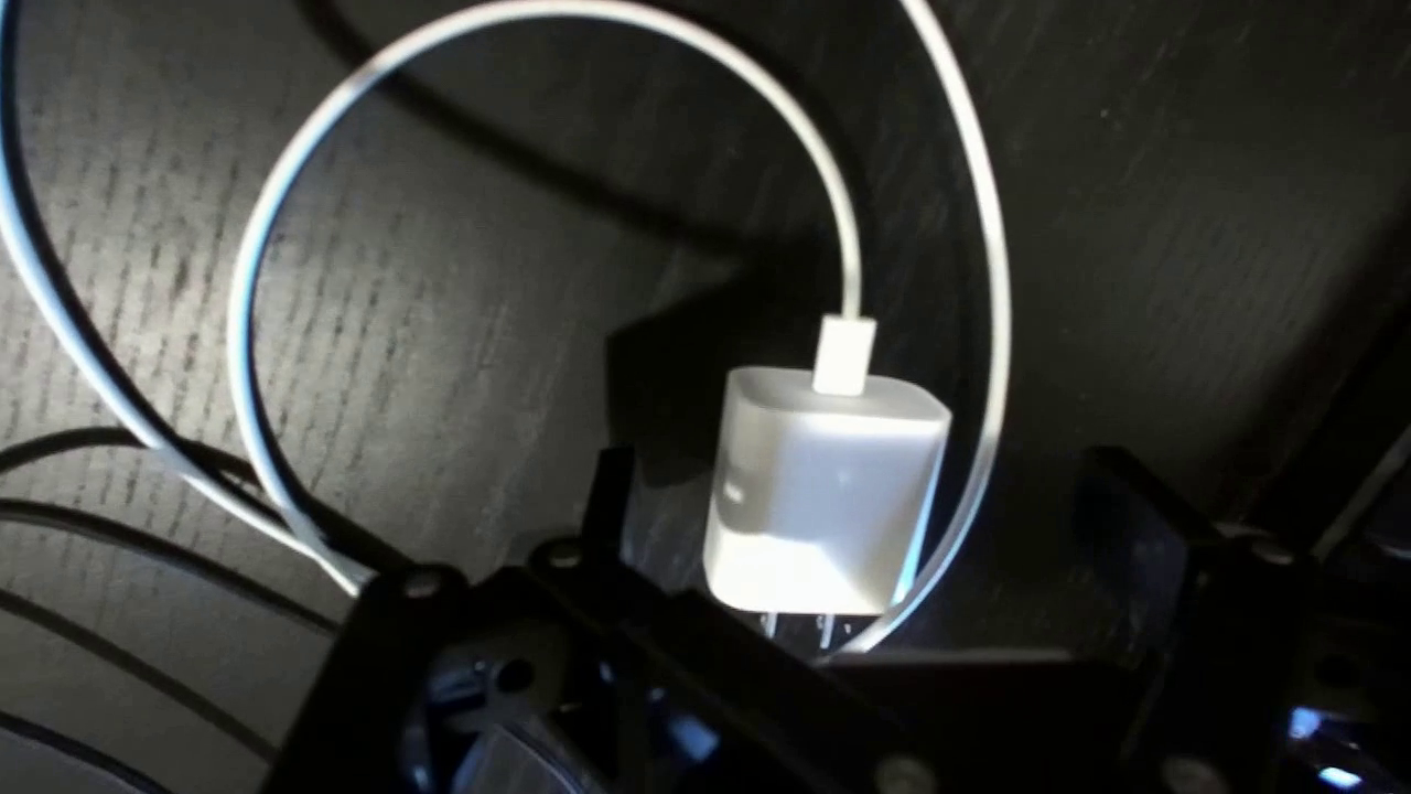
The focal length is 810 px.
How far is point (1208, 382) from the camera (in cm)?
18.8
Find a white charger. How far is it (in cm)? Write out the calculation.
Location: (835, 431)
Endpoints: (808, 613), (850, 318)
Size in the image = √((850 - 808)² + (613 - 318)²) = 298 px
Real size ≈ 5.8 cm
Distance = focal length · real size / size in the image = 810 · 5.8 / 298 = 15.8 cm
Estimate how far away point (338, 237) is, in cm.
15.4
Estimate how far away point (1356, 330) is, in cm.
18.8
